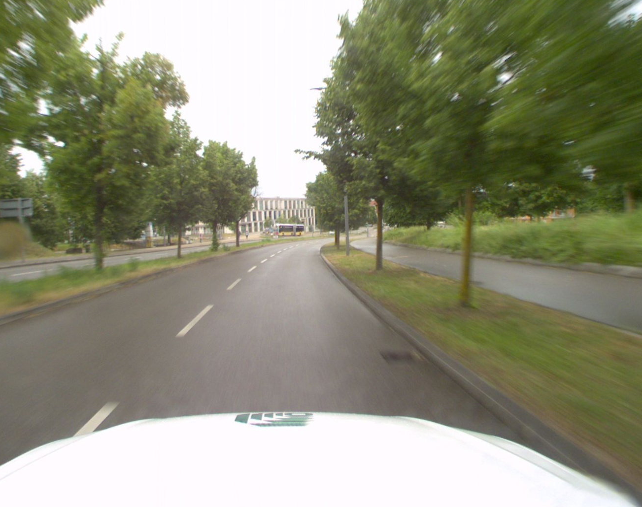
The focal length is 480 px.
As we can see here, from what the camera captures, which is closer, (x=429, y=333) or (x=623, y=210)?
(x=429, y=333)

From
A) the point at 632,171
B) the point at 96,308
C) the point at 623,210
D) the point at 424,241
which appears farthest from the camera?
the point at 424,241

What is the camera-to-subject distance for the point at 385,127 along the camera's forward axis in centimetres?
887

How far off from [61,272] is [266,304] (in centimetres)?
818

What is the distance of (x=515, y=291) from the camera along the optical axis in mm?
10155

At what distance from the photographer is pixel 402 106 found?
26.9ft

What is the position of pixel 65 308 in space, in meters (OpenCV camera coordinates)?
(-5.33, 1.14, 9.41)

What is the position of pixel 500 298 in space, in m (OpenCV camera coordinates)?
(3.22, 0.80, 9.33)

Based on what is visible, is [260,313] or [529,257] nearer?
[260,313]

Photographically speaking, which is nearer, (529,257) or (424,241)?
(529,257)

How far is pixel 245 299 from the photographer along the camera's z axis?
10769 mm

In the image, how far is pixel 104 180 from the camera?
14564 millimetres

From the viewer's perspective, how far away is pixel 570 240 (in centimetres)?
1472

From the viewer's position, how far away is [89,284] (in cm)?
1220

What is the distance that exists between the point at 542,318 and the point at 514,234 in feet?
38.8

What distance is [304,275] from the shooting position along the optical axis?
16.6 metres

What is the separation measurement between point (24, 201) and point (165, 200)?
9.68 meters

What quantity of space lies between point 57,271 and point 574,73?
14.8 meters

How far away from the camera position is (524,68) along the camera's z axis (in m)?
3.26

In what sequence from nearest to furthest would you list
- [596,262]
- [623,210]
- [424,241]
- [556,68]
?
[556,68], [596,262], [623,210], [424,241]

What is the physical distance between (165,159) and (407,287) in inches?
418

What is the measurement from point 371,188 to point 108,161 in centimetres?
846

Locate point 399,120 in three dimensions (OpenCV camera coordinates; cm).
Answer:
(128, -225, 827)
